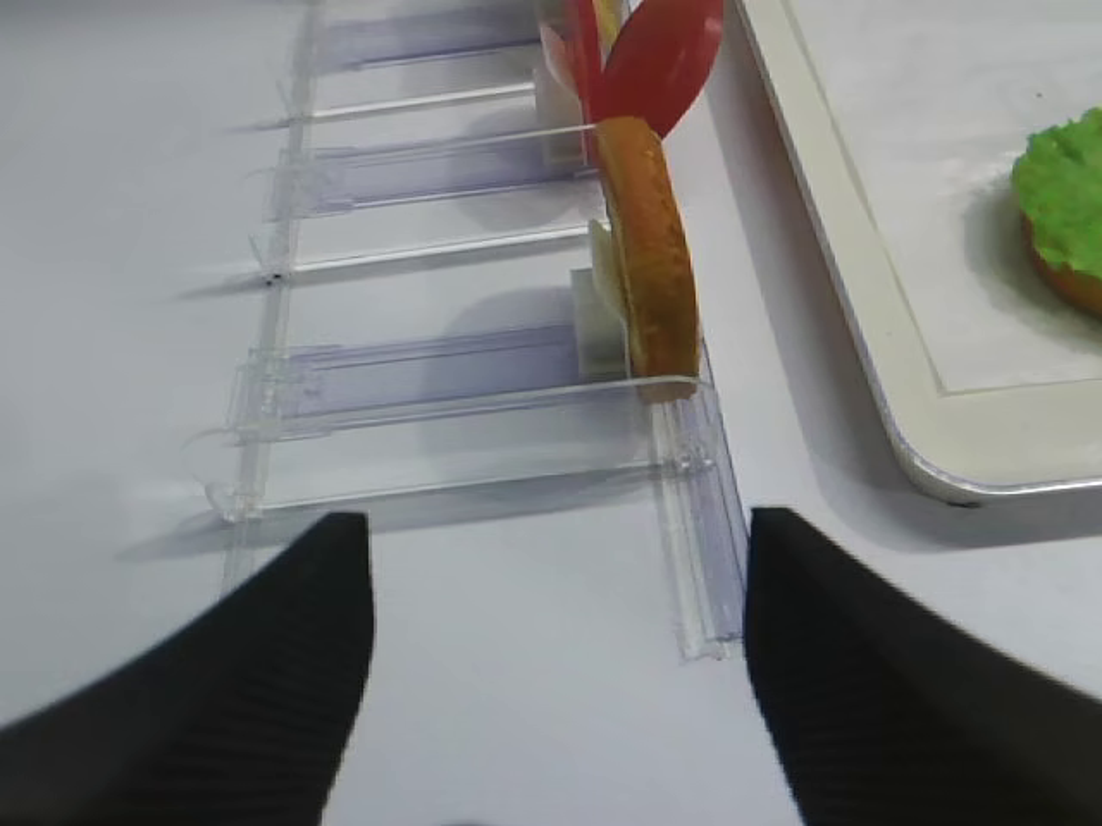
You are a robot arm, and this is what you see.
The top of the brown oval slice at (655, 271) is 10.2 centimetres above the table.
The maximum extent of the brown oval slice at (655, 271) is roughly 8.4 centimetres.
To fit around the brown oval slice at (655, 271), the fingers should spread 2.0 centimetres.
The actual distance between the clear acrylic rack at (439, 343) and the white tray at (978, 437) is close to 20.8 centimetres.
